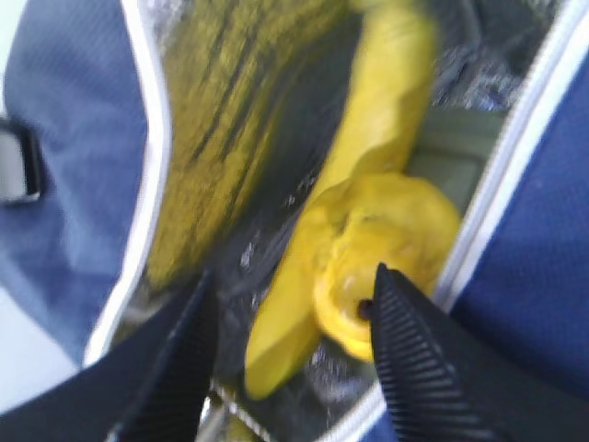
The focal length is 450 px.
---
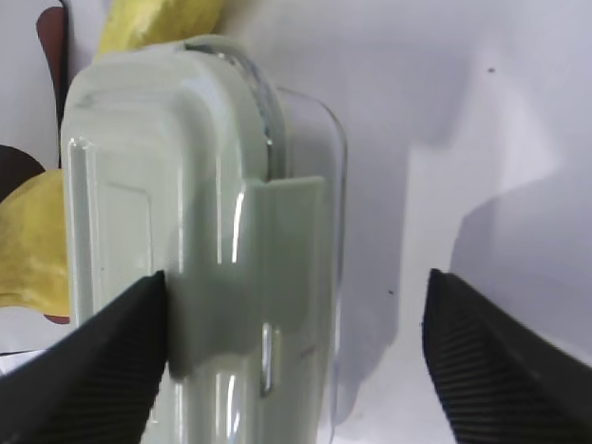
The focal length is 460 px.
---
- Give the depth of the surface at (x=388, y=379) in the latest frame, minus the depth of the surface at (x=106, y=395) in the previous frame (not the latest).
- 0.085 metres
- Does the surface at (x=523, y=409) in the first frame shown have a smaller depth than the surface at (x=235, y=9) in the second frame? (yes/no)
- yes
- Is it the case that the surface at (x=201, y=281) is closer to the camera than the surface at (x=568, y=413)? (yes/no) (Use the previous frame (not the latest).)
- no
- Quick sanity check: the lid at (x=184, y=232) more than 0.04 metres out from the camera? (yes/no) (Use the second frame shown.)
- yes
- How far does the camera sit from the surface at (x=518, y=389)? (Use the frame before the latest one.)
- 0.068 metres
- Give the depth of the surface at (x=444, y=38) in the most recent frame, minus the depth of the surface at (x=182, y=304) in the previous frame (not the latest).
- 0.033 metres
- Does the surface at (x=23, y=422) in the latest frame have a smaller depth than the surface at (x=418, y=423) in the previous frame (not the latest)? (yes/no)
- yes
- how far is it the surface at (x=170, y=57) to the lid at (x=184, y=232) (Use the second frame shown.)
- 0.043 metres
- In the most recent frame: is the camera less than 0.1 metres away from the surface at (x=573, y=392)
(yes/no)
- yes
